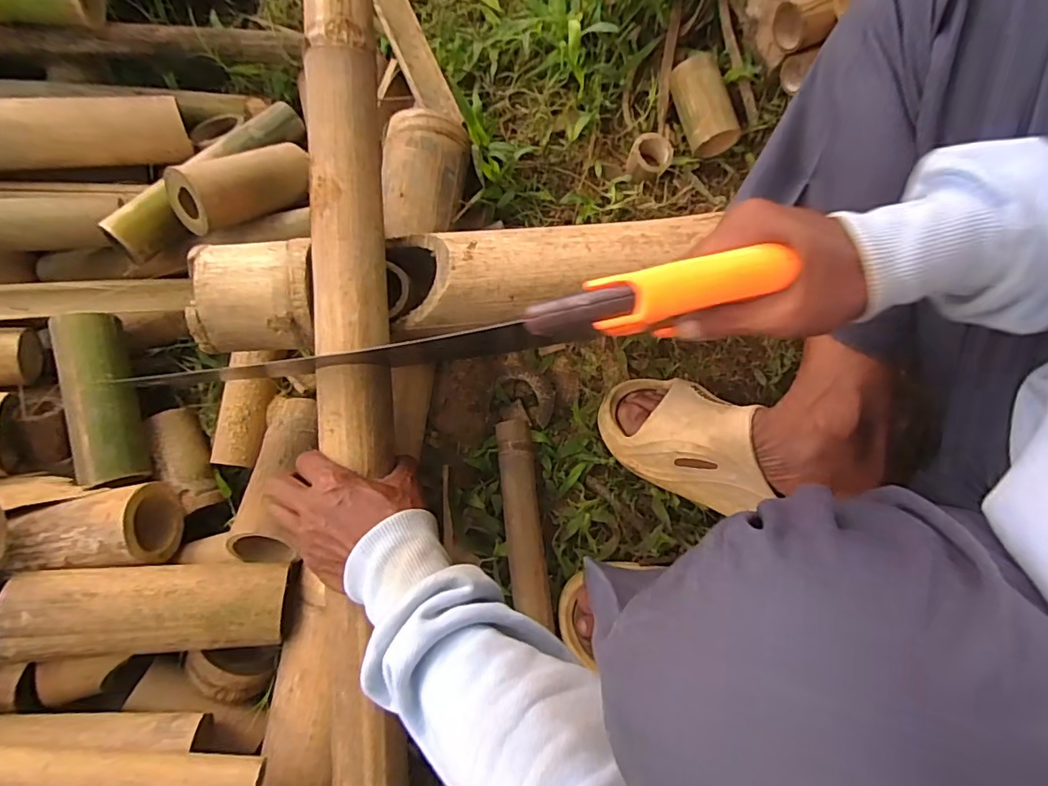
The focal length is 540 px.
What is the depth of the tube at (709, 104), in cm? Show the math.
Opposite edges: (686, 58), (721, 154)
True span ≈ 11.8 cm
Span in pixels = √((721 - 686)² + (154 - 58)²) = 102 px
Depth = focal length · true span / span in pixels = 540 · 11.8 / 102 = 62.5 cm
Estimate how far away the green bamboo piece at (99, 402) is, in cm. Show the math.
Opposite edges: (85, 313), (116, 483)
True span ≈ 15.5 cm
Span in pixels = √((116 - 85)² + (483 - 313)²) = 173 px
Depth = focal length · true span / span in pixels = 540 · 15.5 / 173 = 48.4 cm
